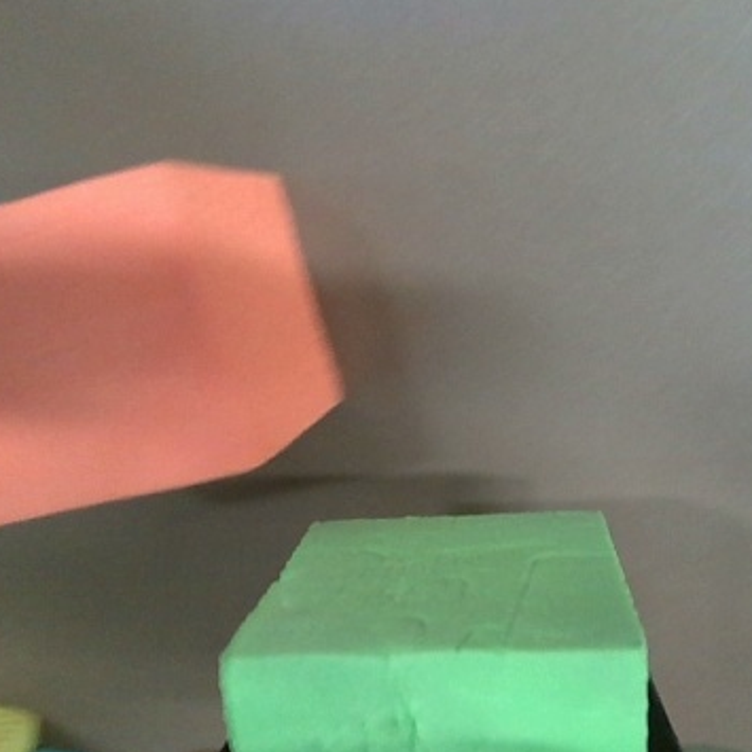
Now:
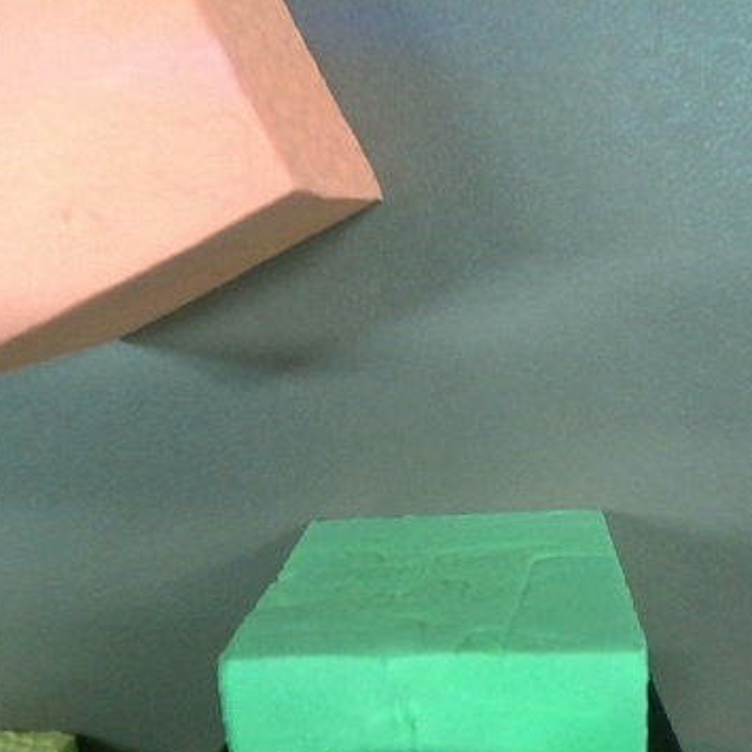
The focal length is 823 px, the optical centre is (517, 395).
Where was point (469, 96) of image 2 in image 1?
[414, 344]
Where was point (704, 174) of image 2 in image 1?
[569, 436]
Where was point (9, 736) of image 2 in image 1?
out of view
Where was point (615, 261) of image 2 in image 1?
[494, 480]
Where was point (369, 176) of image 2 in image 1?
[329, 387]
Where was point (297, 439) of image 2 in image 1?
[241, 547]
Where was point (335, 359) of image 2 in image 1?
[281, 499]
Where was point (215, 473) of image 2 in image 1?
[176, 556]
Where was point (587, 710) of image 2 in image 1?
moved
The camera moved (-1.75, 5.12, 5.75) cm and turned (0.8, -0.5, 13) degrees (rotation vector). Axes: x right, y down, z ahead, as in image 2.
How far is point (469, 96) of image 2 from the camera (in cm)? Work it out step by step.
In image 1: (414, 344)
Lens distortion: small
With the camera's turn undone = (414, 344) rotated by (-0.8, 0.5, -13) degrees = (414, 379)
Parallax in y = 379 - 96 = 283 px
Pixels from centre = 379 - 395 = -16 px
Depth = (focal length * move down - pixels from centre * move ahead) / parallax = (823 * 5.12 - (-16) * 5.75) / 283 = (4213.76 - (-92)) / 283 = 4305.76 / 283 = 15.2 cm
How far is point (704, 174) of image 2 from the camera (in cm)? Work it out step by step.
In image 1: (569, 436)
Lens distortion: small
With the camera's turn undone = (569, 436) rotated by (-0.8, 0.5, -13) degrees = (585, 434)
Parallax in y = 434 - 174 = 260 px
Pixels from centre = 434 - 395 = 39 px
Depth = (focal length * move down - pixels from centre * move ahead) / parallax = (823 * 5.12 - 39 * 5.75) / 260 = (4213.76 - 224.25) / 260 = 3989.51 / 260 = 15.3 cm
